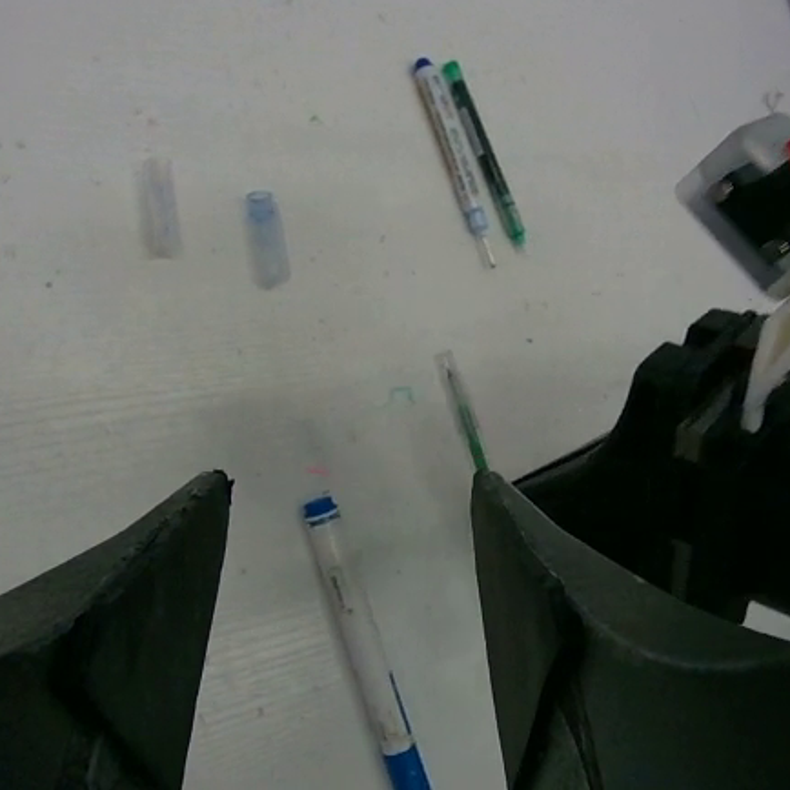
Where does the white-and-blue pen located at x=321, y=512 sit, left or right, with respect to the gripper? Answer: It's left for the white-and-blue pen located at x=321, y=512.
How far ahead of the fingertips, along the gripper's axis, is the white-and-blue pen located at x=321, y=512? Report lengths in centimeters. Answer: Roughly 7.9 cm ahead of the tips.
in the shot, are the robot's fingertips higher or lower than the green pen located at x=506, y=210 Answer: The robot's fingertips are lower in the shot.
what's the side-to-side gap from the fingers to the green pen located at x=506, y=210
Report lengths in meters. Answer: 0.073 m to the right, approximately.
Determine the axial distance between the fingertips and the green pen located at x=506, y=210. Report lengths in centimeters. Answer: Estimated 26.3 cm.
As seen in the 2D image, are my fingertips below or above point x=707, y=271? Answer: In the 2D image, the fingertips are below point x=707, y=271.
